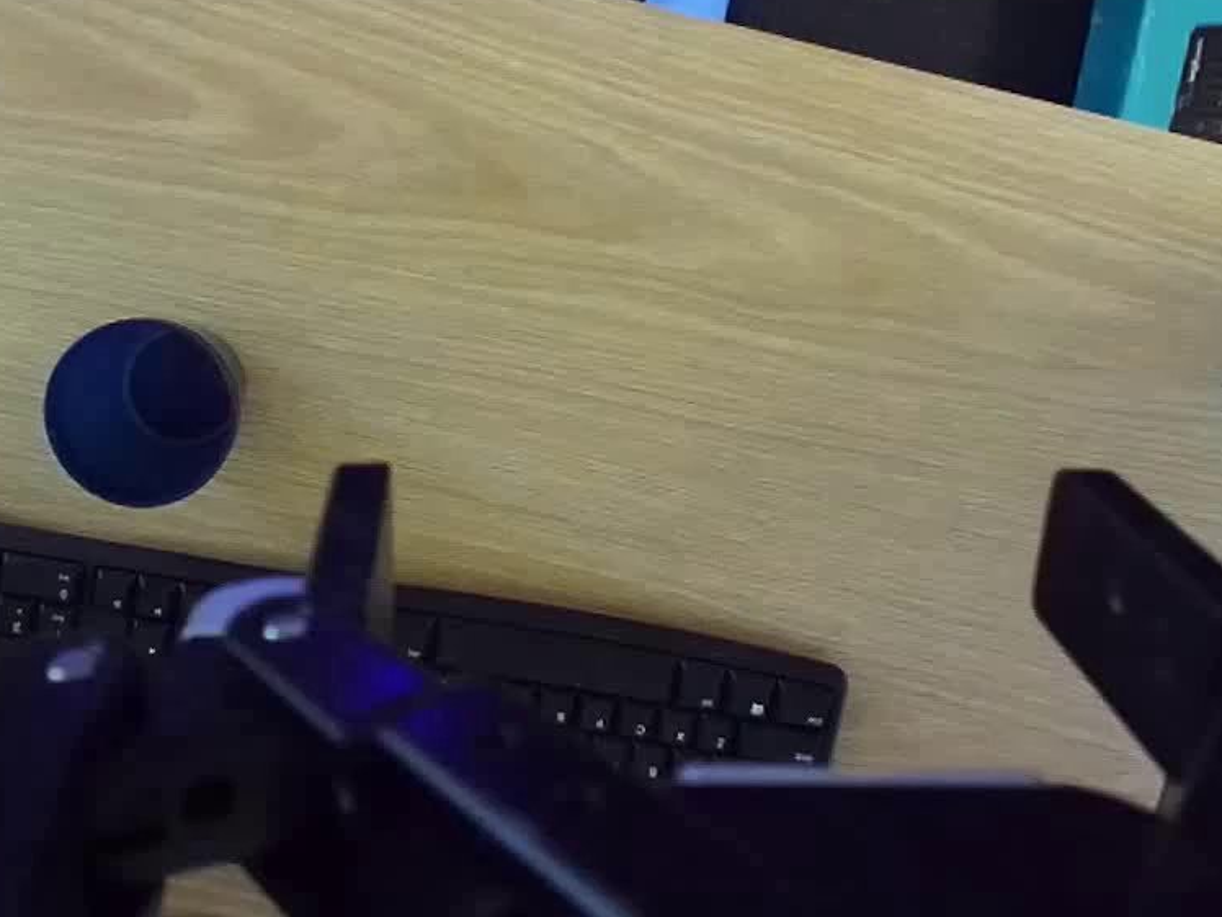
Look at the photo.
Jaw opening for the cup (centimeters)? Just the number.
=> 8.6
